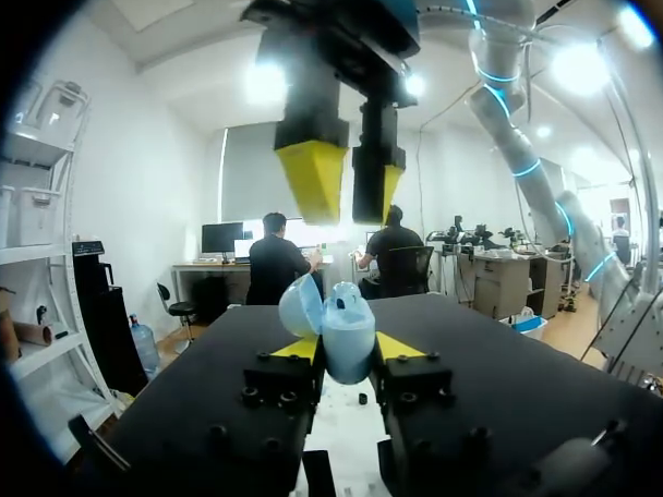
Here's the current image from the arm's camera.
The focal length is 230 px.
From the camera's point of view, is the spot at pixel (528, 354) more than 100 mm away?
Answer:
Yes
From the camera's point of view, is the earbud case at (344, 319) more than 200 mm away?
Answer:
No
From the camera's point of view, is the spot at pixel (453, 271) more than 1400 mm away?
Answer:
Yes
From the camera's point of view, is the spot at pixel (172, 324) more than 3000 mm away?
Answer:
No
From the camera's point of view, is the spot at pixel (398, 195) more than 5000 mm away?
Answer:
No
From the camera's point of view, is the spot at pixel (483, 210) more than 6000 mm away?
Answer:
No
